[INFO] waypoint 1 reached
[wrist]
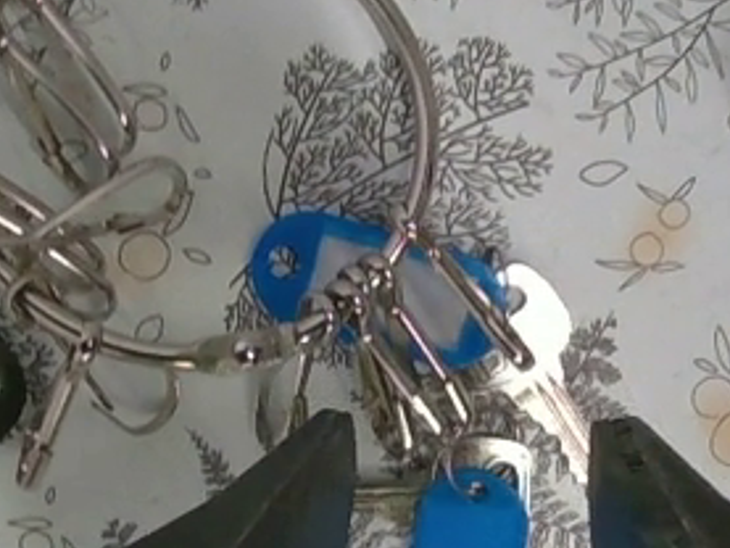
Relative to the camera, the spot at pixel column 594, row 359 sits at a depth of 200 millimeters.
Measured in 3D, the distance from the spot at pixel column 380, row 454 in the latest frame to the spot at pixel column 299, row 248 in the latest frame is 43 millimeters.
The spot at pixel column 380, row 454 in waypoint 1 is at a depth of 199 millimeters.
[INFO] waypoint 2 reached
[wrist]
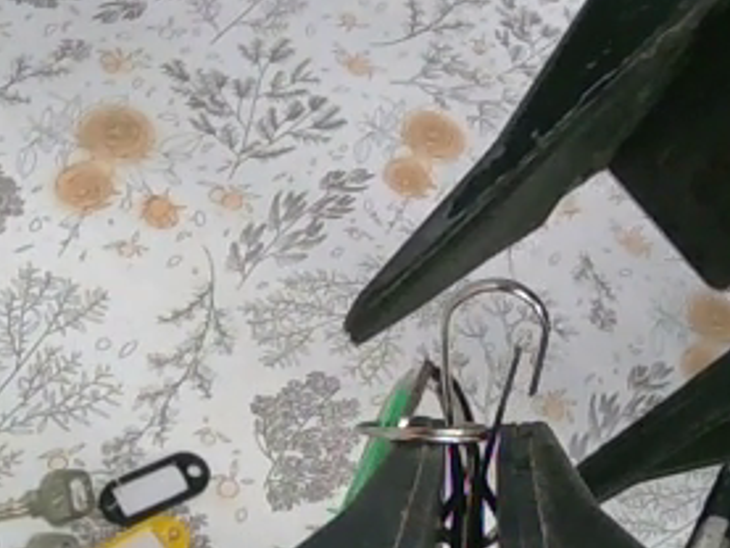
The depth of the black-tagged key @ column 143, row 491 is 453 millimeters.
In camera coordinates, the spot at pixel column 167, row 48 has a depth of 613 millimeters.
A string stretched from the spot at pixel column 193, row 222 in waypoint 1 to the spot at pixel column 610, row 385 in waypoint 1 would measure 86 millimeters.
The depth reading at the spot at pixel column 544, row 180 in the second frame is 188 millimeters.
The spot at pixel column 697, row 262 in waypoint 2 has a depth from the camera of 217 millimeters.
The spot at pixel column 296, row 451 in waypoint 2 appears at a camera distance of 482 millimeters.
